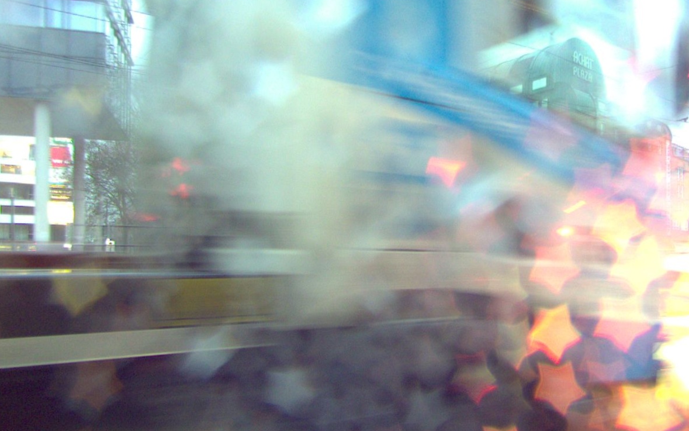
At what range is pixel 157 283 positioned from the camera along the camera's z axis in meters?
1.91

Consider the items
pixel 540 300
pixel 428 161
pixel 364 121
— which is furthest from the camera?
pixel 540 300

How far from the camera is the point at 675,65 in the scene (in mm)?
2171

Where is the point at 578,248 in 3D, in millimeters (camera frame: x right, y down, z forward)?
(820, 112, 2028)

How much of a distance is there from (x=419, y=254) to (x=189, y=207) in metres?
0.92

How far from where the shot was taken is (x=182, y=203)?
2.07 meters

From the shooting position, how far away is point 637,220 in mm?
2203

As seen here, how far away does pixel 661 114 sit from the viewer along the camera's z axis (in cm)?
215

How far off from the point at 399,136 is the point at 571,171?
76cm

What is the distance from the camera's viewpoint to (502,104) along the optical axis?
181 centimetres

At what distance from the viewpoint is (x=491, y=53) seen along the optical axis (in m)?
1.79

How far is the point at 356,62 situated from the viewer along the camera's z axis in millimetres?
1419

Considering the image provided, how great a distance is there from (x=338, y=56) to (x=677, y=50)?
1.39 m

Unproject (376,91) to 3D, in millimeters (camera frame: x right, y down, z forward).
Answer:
(78, -295, 1448)

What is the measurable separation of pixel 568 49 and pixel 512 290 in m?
0.81

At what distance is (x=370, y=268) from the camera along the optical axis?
1467 mm

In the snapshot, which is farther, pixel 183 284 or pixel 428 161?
pixel 183 284

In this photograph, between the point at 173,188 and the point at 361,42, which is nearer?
the point at 361,42

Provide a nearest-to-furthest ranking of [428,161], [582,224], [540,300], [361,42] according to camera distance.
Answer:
1. [361,42]
2. [428,161]
3. [540,300]
4. [582,224]

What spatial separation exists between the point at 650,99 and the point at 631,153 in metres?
0.27

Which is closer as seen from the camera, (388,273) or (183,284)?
(388,273)

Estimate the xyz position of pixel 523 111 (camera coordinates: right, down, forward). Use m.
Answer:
(0.57, -0.32, 1.86)

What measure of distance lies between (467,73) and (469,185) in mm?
322
